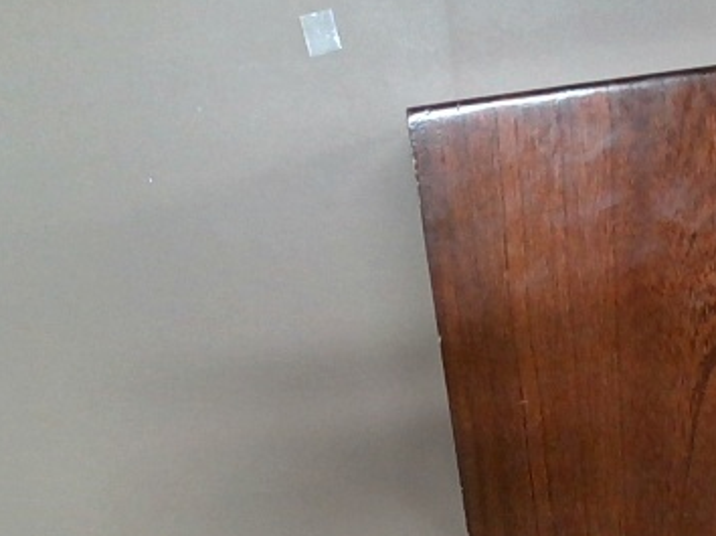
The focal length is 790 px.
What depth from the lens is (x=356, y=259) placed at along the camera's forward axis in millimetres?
596

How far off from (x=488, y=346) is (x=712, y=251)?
0.391 feet

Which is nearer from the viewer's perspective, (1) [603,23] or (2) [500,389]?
(2) [500,389]

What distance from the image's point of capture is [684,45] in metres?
0.554

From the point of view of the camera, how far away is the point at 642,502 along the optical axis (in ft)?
1.271

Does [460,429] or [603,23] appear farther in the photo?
[603,23]

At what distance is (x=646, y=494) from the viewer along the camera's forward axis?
387mm

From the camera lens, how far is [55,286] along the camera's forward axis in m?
0.618

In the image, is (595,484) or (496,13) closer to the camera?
(595,484)

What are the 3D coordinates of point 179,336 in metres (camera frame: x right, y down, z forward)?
(-0.135, 0.053, 0.615)

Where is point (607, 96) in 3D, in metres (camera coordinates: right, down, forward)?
(0.118, -0.081, 0.361)

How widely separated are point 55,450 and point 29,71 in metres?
0.288

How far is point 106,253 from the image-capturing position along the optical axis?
61.2 centimetres

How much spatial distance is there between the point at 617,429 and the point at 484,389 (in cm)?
7.1

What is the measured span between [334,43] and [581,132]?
26.3cm

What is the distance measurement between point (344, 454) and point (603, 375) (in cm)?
28.6

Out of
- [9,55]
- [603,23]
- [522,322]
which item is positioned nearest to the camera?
[522,322]

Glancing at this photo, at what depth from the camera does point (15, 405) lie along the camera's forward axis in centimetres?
63.4

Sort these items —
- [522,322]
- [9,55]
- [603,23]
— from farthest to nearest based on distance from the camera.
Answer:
[9,55] > [603,23] > [522,322]

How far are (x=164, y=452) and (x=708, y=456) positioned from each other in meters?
0.414

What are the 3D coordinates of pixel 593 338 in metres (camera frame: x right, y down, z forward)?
(0.117, 0.035, 0.378)

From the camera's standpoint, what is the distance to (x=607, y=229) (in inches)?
14.57

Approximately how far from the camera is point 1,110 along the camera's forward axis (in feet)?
1.980
